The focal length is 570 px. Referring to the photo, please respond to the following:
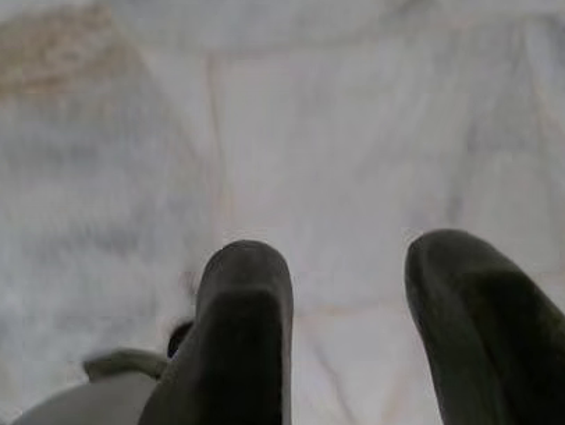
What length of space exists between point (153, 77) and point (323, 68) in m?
0.20

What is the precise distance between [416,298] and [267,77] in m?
0.61

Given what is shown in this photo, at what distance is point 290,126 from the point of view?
2.222 ft

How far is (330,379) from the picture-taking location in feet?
2.12

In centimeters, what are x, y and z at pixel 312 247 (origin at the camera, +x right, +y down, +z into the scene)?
(3.6, 4.2, 66.2)

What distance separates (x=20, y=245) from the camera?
0.66m

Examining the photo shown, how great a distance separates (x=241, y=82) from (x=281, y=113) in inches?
2.39

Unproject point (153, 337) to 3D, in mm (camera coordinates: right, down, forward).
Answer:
(-149, 146, 647)

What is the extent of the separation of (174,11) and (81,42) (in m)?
0.12

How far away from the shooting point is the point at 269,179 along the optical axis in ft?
2.20

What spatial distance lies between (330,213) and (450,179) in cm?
15.0

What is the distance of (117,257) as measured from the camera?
656 mm

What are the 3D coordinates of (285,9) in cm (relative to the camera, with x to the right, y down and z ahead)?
(0.5, -24.5, 69.4)

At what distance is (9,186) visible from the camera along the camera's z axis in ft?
2.18

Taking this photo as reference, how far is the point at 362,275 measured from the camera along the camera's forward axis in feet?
2.17

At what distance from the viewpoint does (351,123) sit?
2.229ft

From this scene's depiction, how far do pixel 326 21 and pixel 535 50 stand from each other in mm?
260

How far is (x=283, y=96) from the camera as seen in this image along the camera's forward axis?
0.68 m
